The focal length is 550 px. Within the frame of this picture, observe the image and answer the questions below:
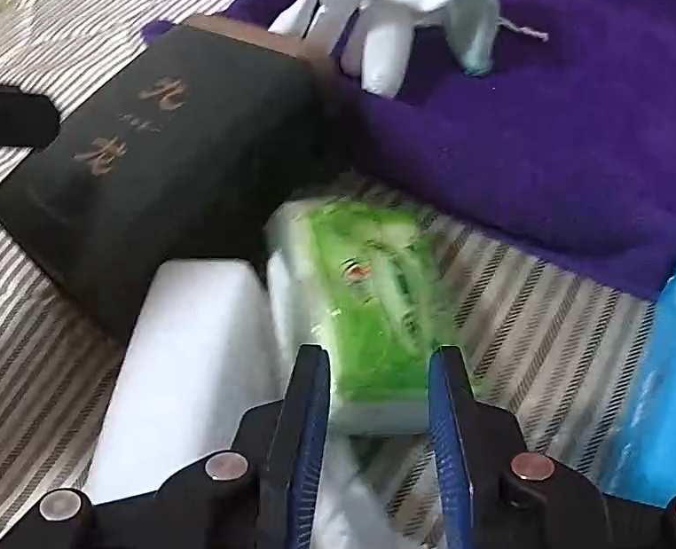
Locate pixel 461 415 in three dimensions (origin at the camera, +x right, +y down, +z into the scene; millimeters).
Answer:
(22, 25, 93)

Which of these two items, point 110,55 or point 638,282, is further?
point 110,55

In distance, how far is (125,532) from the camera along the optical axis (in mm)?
73

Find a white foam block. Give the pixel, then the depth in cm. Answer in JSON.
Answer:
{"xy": [189, 374], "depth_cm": 12.6}

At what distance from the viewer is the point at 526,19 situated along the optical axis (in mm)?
270

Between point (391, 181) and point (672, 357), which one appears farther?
point (391, 181)

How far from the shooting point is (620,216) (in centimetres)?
16.5

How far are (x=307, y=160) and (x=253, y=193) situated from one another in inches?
1.16

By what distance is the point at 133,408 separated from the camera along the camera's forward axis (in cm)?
12.4

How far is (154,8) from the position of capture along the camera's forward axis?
333mm

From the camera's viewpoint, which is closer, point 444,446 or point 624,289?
point 444,446

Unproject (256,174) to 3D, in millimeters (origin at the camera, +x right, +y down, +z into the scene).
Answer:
(-28, -33, 180)

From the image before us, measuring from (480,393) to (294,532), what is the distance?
118 mm

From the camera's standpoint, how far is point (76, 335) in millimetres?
206

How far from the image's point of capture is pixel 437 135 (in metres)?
0.189

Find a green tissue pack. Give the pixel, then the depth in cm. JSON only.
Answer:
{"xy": [367, 293], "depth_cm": 14.8}

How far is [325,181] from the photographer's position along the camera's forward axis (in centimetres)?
22.2

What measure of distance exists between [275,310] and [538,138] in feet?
0.474

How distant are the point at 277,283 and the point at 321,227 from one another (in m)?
0.021
